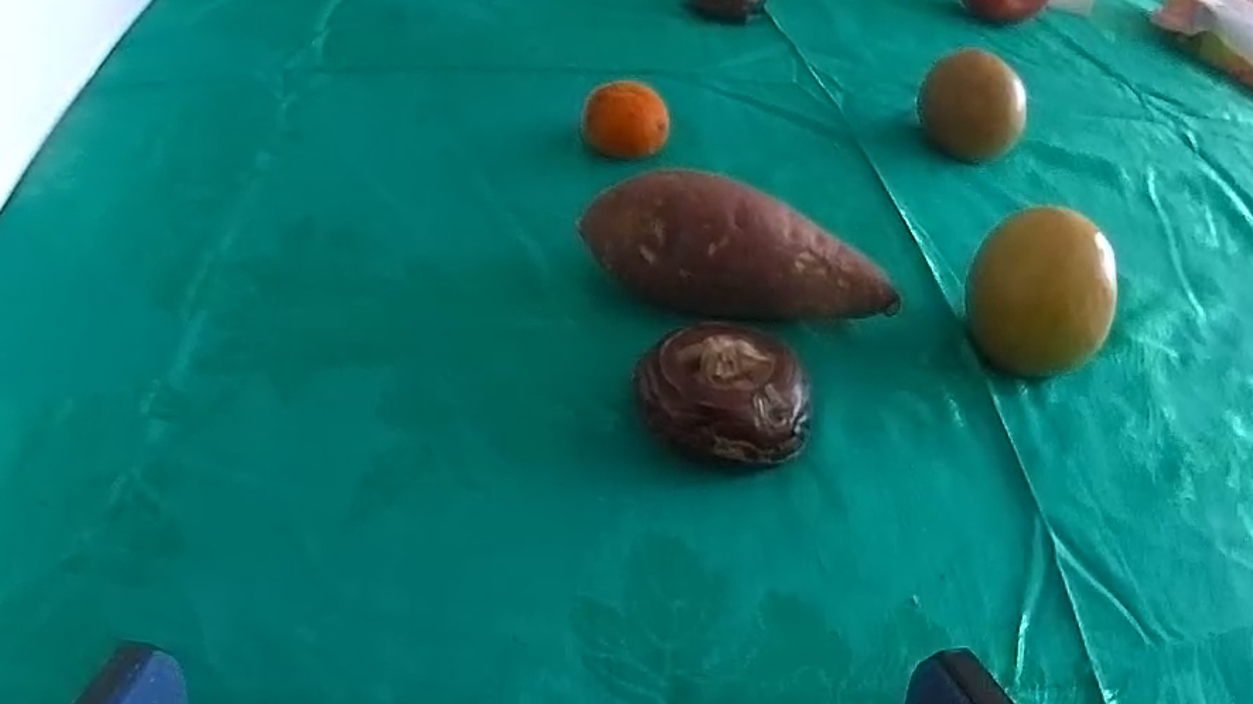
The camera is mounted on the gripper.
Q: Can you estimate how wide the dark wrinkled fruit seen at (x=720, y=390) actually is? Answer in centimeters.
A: 4.4 cm
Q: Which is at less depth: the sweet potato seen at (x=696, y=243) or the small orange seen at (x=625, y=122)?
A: the sweet potato
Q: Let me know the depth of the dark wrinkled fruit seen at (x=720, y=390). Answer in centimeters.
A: 20.4 cm
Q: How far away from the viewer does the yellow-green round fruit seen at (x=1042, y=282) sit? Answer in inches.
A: 8.6 in
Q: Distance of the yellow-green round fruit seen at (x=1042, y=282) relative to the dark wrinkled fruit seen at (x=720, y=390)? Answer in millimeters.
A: 107 mm
